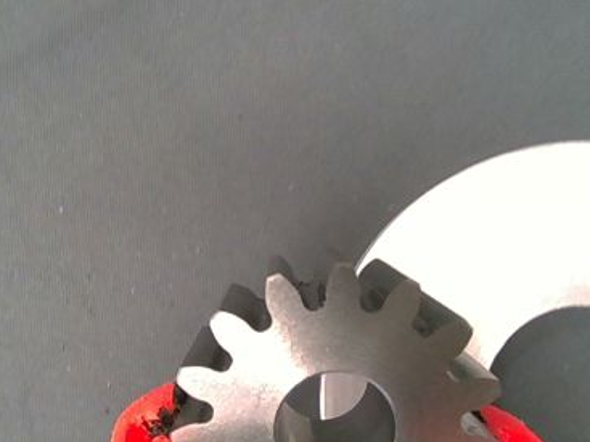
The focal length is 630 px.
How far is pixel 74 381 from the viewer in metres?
0.169

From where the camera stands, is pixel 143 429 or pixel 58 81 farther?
pixel 58 81

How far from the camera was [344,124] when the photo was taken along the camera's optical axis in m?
0.173

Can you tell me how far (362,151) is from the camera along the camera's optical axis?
6.81 inches

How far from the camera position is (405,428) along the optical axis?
7.6 centimetres

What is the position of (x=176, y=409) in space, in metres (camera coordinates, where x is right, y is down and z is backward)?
(-0.016, 0.025, -0.080)

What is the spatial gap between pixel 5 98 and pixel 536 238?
14.9cm

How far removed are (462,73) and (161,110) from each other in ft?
0.270

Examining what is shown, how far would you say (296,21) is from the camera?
17.4 cm

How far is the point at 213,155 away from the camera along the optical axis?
0.564 ft

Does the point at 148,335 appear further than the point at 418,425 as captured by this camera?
Yes

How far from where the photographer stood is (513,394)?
6.71 inches

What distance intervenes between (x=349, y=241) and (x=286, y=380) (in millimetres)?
99

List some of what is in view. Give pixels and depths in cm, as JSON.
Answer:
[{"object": "disc", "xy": [571, 240], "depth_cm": 16.9}]

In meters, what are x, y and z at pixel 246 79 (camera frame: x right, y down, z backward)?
(-0.013, -0.038, -0.173)

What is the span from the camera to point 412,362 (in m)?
0.076

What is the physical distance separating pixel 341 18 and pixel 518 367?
106mm
